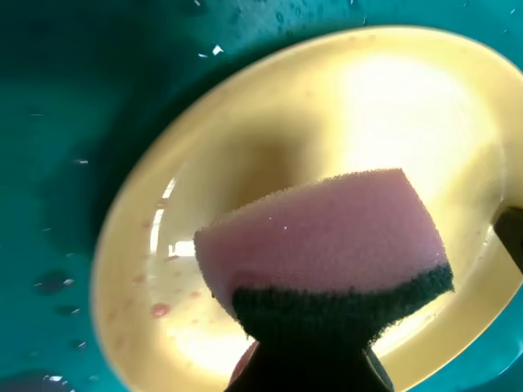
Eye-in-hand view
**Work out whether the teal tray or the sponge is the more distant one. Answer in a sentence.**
For the teal tray versus the sponge, the deeper object is the teal tray.

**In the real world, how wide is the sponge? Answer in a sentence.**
The width of the sponge is 0.05 metres.

